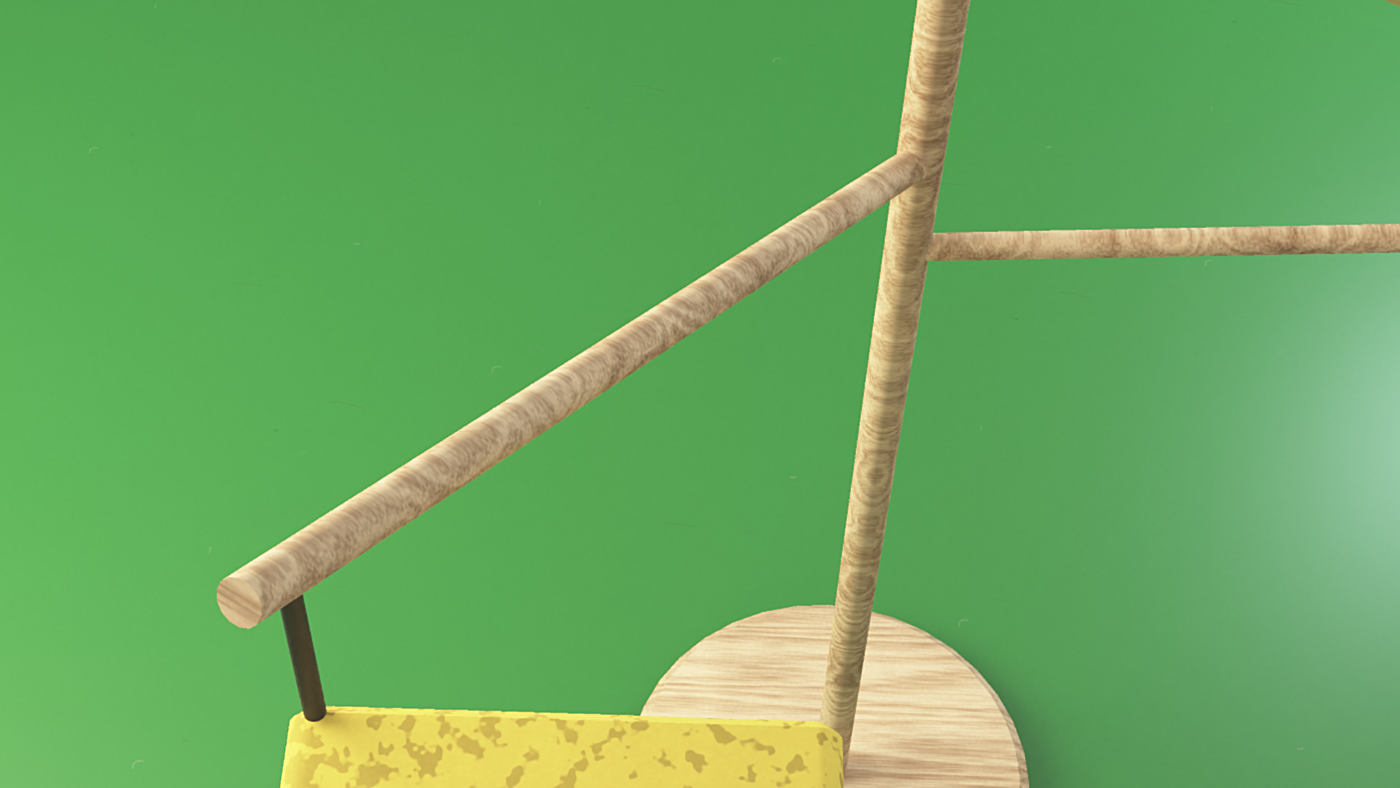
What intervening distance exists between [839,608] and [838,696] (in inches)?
1.57

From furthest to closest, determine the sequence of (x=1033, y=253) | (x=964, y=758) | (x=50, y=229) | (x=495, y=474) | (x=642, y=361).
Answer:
(x=50, y=229) → (x=495, y=474) → (x=964, y=758) → (x=1033, y=253) → (x=642, y=361)

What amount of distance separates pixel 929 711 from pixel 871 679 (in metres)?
0.02

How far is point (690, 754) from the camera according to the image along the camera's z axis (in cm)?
30.2

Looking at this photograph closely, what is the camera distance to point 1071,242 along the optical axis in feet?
1.50

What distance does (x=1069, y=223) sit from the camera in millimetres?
783

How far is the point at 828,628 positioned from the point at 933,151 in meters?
0.26

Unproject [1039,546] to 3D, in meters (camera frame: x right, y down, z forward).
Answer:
(0.104, 0.047, 0.702)

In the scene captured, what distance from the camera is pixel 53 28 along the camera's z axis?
0.83 m

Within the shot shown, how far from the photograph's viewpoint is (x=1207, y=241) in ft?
1.49

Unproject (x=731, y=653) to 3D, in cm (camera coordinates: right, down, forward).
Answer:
(0.9, 7.5, 65.9)

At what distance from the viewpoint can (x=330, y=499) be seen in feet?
2.31

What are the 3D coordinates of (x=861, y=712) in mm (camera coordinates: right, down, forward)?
(46, 90, 648)

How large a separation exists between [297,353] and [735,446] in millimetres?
146

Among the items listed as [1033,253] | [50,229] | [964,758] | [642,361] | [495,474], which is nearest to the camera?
[642,361]

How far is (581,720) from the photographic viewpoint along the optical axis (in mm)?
305

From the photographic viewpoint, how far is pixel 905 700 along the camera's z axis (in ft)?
2.14

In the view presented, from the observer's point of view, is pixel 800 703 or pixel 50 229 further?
pixel 50 229

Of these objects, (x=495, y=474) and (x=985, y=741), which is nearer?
(x=985, y=741)

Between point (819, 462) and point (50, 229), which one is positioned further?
point (50, 229)

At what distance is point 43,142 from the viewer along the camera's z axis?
0.79 meters

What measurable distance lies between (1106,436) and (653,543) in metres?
0.15

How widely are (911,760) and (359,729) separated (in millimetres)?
357
